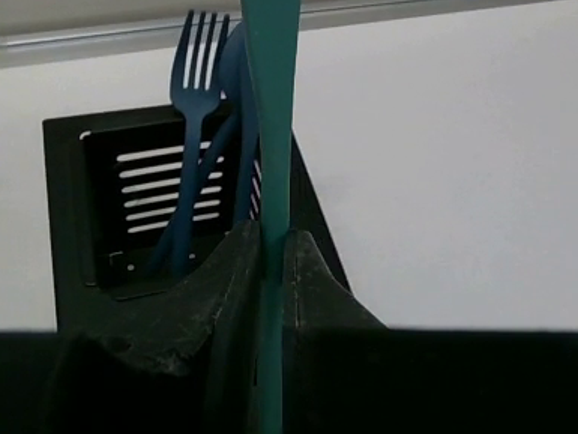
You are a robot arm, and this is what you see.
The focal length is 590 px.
**the camera and the spot at pixel <5, 316> more than 5 inches apart?
(A) No (B) Yes**
(B) Yes

**Is the spot at pixel <203, 68> less than 16 inches from the camera?
(A) Yes (B) No**
(A) Yes

**I need to know: is the spot at pixel <198, 126> over 5 inches from the camera?
(A) Yes (B) No**
(A) Yes

**How far is the spot at pixel <533, 165> to the spot at pixel <198, 126>?
(A) 5.9 inches (B) 23.7 inches (C) 2.9 inches (D) 11.8 inches**
(D) 11.8 inches

